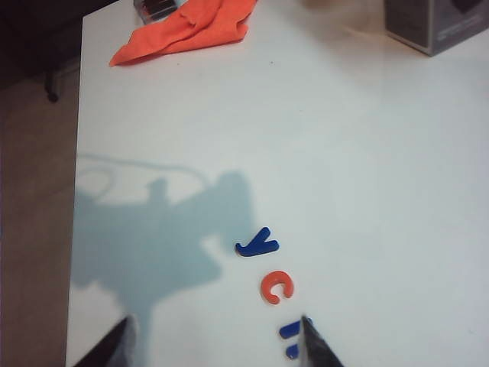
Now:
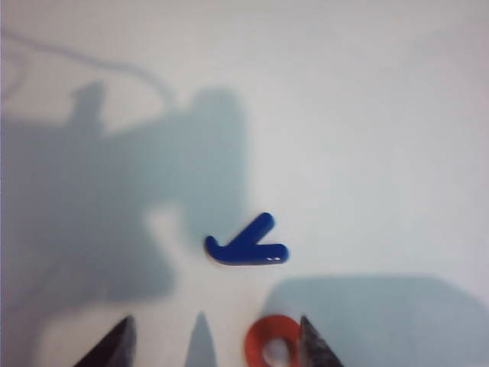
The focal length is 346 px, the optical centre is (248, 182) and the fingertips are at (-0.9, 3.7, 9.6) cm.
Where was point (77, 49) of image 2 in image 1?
[145, 161]
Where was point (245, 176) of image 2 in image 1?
[252, 211]
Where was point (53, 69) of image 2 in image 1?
[132, 174]
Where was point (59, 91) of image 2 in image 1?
[137, 185]
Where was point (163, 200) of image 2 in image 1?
[208, 232]
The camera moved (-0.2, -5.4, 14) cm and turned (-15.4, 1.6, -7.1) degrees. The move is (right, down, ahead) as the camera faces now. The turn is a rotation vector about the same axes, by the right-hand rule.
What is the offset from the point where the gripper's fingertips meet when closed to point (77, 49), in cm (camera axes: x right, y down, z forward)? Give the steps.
Match in image 1: (145, 161)
Lens distortion: small
Without the rotation = (145, 161) rotated by (15.4, -1.6, 7.1) degrees = (137, 49)
Parallax in x = 137 - 77 = 60 px
Pixels from centre = 137 - 248 = -111 px
Depth = (focal length * move right - pixels from centre * move ahead) / parallax = (346 * (-0.2) - (-111) * 14) / 60 = (-69.2 - (-1554)) / 60 = 1484.8 / 60 = 24.7 cm
Right of the camera = (x - centre x) * depth / focal length = (77 - 248) * 24.7 / 346 = -12.2 cm
Down from the camera = (y - centre y) * depth / focal length = (49 - 182) * 24.7 / 346 = -9.5 cm
From the fingertips = (right, down, depth) - fingertips = (-12.2, -9.5, 24.7) - (-0.9, 3.7, 9.6) = (-11.3, -13.2, 15.1) cm
Would the fingertips close on that exact spot? no
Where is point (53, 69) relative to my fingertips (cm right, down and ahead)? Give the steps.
Match in image 1: (132, 174)
Lens distortion: small
Without the rotation = (132, 174) rotated by (15.4, -1.6, 7.1) degrees = (123, 62)
Parallax in x = 123 - 53 = 70 px
Pixels from centre = 123 - 248 = -125 px
Depth = (focal length * move right - pixels from centre * move ahead) / parallax = (346 * (-0.2) - (-125) * 14) / 70 = (-69.2 - (-1750)) / 70 = 1680.8 / 70 = 24.0 cm
Right of the camera = (x - centre x) * depth / focal length = (53 - 248) * 24.0 / 346 = -13.5 cm
Down from the camera = (y - centre y) * depth / focal length = (69 - 182) * 24.0 / 346 = -7.8 cm
From the fingertips = (right, down, depth) - fingertips = (-13.5, -7.8, 24.0) - (-0.9, 3.7, 9.6) = (-12.6, -11.5, 14.4) cm
Would the fingertips close on that exact spot? no
